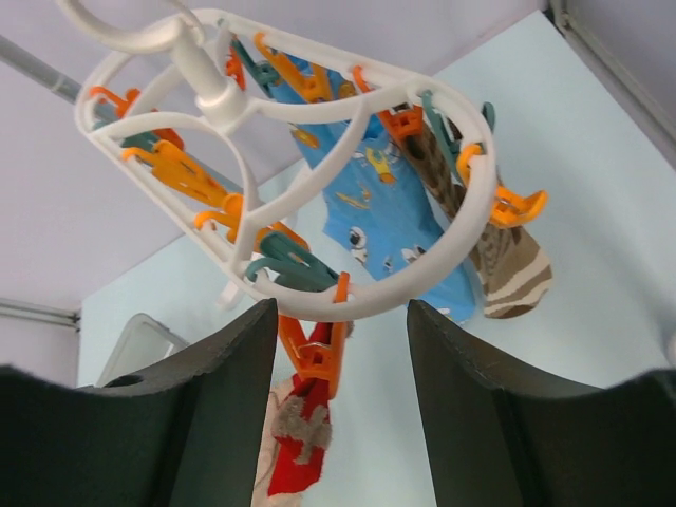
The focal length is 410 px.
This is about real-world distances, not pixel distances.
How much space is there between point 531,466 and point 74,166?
0.736m

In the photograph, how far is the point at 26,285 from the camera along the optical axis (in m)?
0.823

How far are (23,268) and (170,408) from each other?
0.923 metres

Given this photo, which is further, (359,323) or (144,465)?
(359,323)

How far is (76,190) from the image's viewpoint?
0.657 meters

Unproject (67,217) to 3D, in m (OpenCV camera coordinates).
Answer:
(-0.477, -0.093, 0.698)

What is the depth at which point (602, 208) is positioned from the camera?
1.613 ft

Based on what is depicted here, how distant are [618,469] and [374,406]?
535mm

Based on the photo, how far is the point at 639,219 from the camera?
1.536 feet

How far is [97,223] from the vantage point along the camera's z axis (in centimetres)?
73.1

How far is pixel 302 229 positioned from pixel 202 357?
2.018 feet

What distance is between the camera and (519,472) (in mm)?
67

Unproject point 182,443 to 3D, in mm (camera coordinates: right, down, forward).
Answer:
(-28, 31, 72)

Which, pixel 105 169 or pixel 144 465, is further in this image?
pixel 105 169

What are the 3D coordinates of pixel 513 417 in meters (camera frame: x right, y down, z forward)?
(0.029, 0.025, 0.068)

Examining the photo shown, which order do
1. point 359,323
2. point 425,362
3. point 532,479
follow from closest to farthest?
point 532,479 → point 425,362 → point 359,323

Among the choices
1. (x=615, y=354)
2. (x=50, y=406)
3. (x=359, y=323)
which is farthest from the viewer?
(x=359, y=323)

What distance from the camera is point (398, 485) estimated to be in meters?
0.504

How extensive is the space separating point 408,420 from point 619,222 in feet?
1.166

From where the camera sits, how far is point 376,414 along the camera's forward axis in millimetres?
548

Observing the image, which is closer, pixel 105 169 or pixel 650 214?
pixel 650 214

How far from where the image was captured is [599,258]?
0.476 meters

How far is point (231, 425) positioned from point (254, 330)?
2.6 cm
